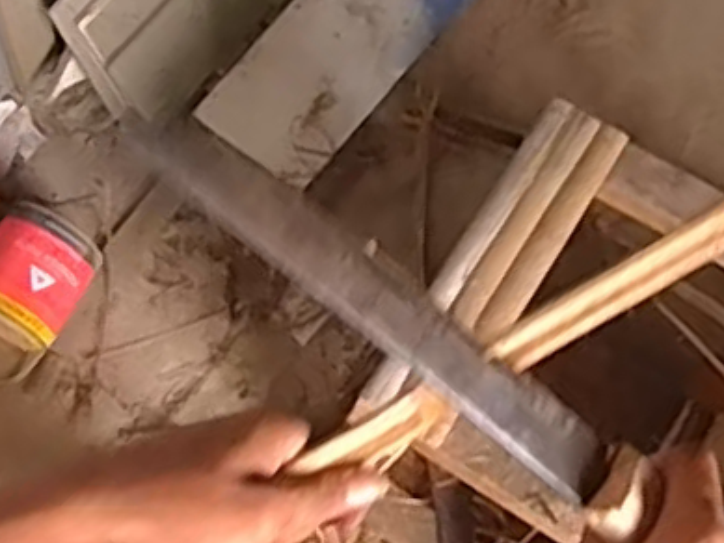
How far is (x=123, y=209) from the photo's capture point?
5.143 feet

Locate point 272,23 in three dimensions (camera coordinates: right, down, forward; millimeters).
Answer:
(-148, -405, 1712)

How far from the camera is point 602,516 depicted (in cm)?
44.5

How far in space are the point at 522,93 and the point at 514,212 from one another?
2.175ft

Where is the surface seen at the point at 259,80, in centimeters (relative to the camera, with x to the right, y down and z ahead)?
(-16.4, -30.1, 165.6)

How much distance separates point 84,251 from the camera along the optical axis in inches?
55.50

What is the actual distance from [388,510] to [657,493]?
3.204 ft

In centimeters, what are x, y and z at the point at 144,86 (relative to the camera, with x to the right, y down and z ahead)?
(-33.2, -28.2, 157.0)

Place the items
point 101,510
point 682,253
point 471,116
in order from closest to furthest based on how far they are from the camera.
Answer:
point 101,510 < point 682,253 < point 471,116

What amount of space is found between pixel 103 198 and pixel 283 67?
1.175 ft

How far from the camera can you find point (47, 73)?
5.065 ft

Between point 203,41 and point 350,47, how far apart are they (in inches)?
9.39

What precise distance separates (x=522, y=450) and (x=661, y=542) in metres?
0.064

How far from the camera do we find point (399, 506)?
139.4 centimetres

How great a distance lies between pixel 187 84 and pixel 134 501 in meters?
1.290

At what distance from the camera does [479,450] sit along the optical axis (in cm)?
101.6

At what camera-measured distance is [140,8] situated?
1528 millimetres

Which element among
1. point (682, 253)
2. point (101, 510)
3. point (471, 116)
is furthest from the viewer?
point (471, 116)

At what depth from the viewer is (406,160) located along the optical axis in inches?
64.93

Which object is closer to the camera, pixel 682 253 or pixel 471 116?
pixel 682 253

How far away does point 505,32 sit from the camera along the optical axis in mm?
1757

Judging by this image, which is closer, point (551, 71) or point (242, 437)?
point (242, 437)
